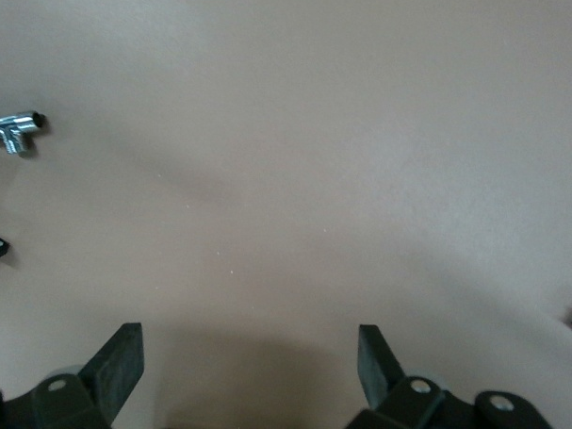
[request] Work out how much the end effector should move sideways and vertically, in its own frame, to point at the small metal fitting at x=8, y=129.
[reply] It's 0.244 m left and 0.119 m up.
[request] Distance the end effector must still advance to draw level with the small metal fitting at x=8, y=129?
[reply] About 0.192 m along the axis.
